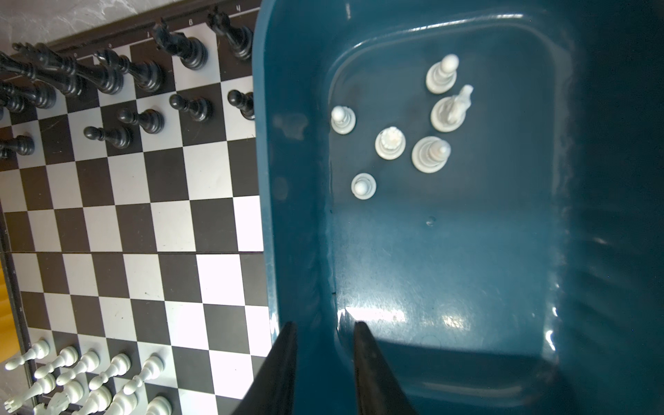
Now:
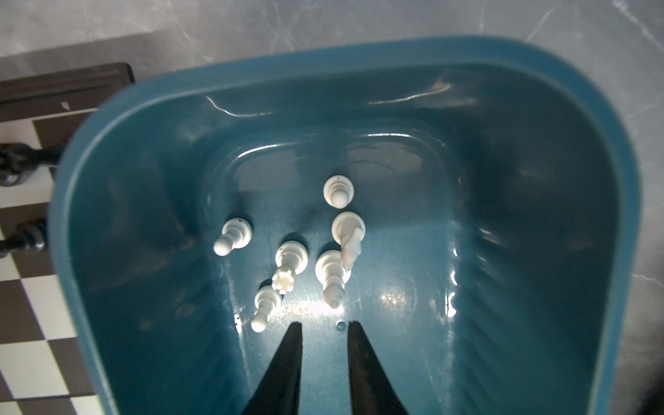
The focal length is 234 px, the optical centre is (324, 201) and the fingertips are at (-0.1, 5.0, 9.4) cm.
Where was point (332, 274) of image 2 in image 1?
[433, 147]
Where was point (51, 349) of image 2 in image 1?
[191, 209]
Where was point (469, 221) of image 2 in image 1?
[581, 101]
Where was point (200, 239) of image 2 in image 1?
[313, 118]
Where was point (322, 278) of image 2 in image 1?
[418, 161]
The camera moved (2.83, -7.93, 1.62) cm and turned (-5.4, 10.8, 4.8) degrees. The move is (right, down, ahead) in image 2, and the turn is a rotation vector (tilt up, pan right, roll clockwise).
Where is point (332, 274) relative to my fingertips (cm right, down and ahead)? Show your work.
Same point in image 1: (433, 147)
Lens distortion: small
Corrected for the turn = (433, 147) rotated by (5.4, -10.8, -4.8) degrees = (380, 121)
Parallax in y = 121 - 274 = -153 px
Pixels from centre = 121 - 201 = -80 px
Depth = (focal length × move down - pixels from centre × move ahead) / parallax = (234 × (-7.93) - (-80) × 1.62) / (-153) = (-1855.62 - (-129.6)) / (-153) = -1726.02 / (-153) = 11.3 cm
Right of the camera ≈ 0.4 cm
Down from the camera ≈ 3.3 cm
From the fingertips = (right, down, depth) - fingertips = (0.4, 3.3, 11.3) - (-0.1, 5.0, 9.4) = (0.5, -1.7, 1.9) cm
Between the fingers? no
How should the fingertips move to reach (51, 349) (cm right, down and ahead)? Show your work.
Same point in image 1: (191, 209)
Lens distortion: small
Corrected for the turn = (191, 209) rotated by (5.4, -10.8, -4.8) degrees = (125, 201)
Parallax in y = 201 - 349 = -148 px
Pixels from centre = 201 - 201 = 0 px
Depth = (focal length × move down - pixels from centre × move ahead) / parallax = (234 × (-7.93) - 0 × 1.62) / (-148) = (-1855.62 - 0) / (-148) = -1855.62 / (-148) = 12.5 cm
Right of the camera ≈ -14.7 cm
Down from the camera ≈ 7.4 cm
From the fingertips = (right, down, depth) - fingertips = (-14.7, 7.4, 12.5) - (-0.1, 5.0, 9.4) = (-14.6, 2.4, 3.1) cm
Between the fingers? no
